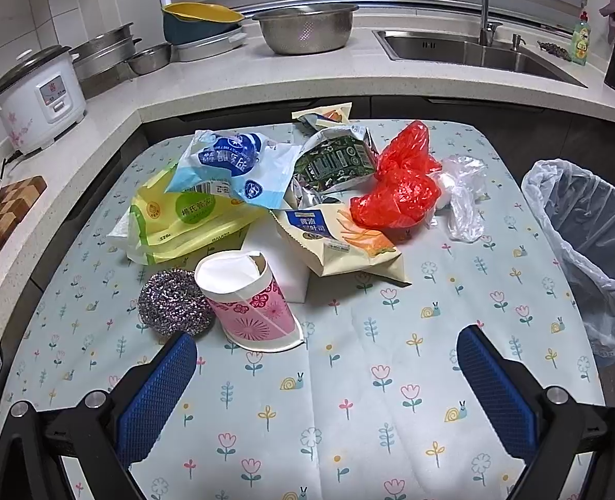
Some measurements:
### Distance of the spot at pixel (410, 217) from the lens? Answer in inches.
The spot at pixel (410, 217) sits about 12in away.

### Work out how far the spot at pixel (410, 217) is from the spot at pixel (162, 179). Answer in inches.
approx 10in

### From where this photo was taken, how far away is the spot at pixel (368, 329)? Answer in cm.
I'd estimate 27cm.

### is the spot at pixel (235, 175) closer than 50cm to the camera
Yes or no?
Yes

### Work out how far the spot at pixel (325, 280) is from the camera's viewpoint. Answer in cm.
I'd say 31cm.

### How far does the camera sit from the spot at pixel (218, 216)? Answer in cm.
It's 33cm away.

